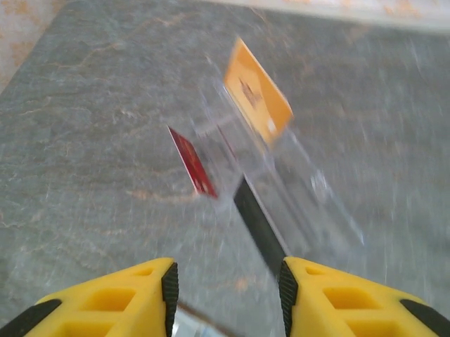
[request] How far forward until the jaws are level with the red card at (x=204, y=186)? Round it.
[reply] 18 cm
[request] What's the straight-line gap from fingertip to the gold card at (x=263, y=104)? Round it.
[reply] 16 cm
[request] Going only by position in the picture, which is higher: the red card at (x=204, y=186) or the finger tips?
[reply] the red card at (x=204, y=186)
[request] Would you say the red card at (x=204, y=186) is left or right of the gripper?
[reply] left
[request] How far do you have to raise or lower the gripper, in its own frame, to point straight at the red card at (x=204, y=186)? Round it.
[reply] 7 cm down
